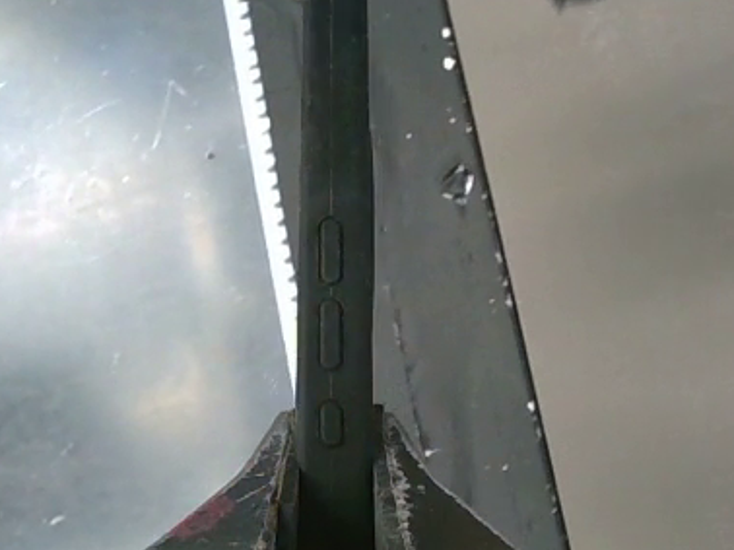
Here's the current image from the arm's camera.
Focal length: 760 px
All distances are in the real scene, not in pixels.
> Measure how far pixel (608,236) and pixel (573,88) are from each other.
7.7 centimeters
> So how far away from us is pixel (529,131) in this picture?
39.5 centimeters
> What's the depth of pixel (573,88) in this frame?
38.9 centimeters
> dist pixel (529,131) to pixel (439,154)?
4.7 centimeters
> Tell me the distance from the viewpoint to pixel (624,308).
36.7 centimeters
